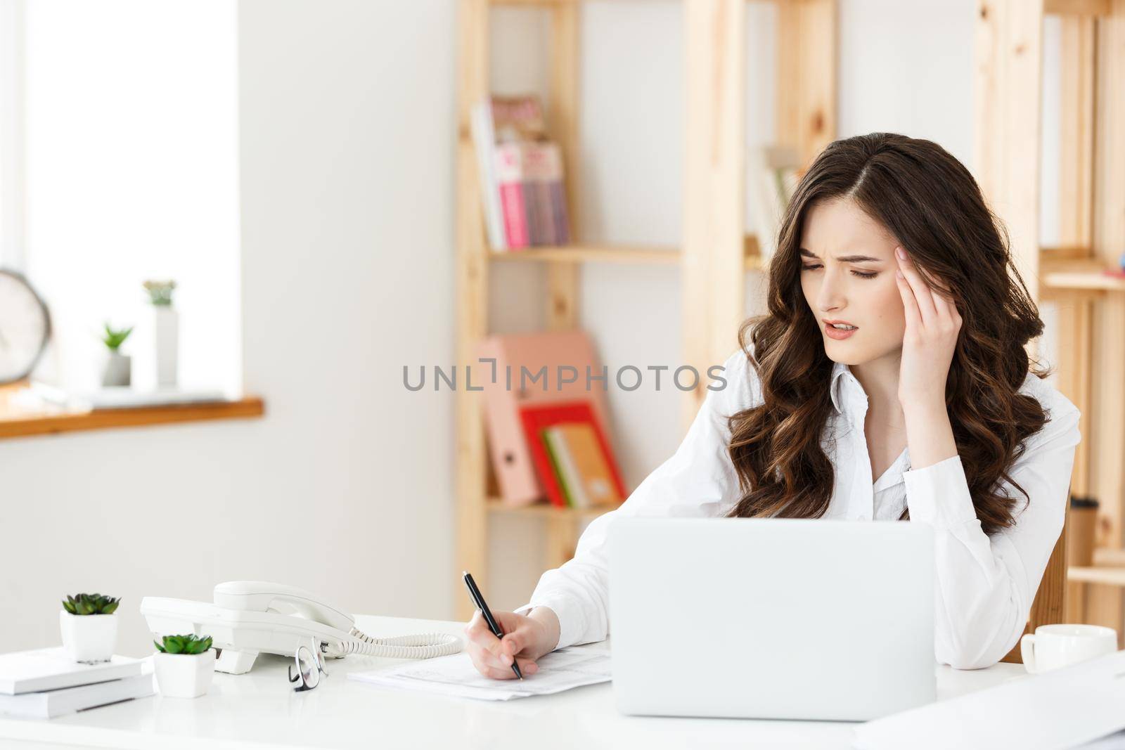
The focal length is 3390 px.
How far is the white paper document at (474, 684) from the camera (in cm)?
398.0
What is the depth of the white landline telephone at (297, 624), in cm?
402.4
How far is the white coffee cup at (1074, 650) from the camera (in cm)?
401.7
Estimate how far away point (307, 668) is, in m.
3.95
